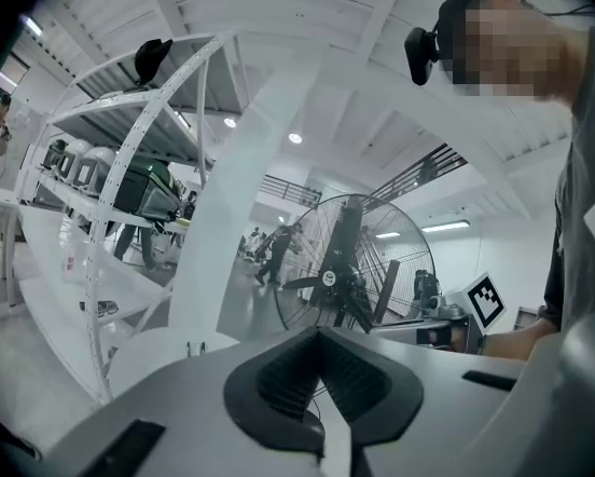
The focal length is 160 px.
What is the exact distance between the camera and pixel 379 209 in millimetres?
633

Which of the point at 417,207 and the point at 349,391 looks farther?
the point at 417,207

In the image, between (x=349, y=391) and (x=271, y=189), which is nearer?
(x=349, y=391)

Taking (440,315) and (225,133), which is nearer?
(440,315)

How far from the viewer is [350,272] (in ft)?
2.195

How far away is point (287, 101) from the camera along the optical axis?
3.036ft

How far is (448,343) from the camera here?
4.88 inches

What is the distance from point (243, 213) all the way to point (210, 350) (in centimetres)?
70.6

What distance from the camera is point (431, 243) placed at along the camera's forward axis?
3182mm

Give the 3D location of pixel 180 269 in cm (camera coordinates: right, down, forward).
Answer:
(-61.9, 15.6, 76.7)

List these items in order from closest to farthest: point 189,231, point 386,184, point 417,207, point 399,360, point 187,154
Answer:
point 399,360
point 189,231
point 187,154
point 417,207
point 386,184

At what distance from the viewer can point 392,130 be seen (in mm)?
3252

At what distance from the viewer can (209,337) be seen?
0.570 meters

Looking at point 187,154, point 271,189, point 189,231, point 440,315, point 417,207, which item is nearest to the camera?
point 440,315

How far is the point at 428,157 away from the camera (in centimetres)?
271.1

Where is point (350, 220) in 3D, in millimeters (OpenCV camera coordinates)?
(240, -82, 706)

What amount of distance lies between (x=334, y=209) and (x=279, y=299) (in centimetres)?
57.3

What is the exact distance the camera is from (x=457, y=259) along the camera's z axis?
7.813 feet

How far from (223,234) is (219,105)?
95.9 cm

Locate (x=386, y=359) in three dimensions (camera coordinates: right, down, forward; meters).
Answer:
(0.040, 0.057, 0.057)

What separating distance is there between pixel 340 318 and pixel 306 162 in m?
5.542

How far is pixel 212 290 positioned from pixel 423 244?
3.295ft

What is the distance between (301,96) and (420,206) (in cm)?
300.8
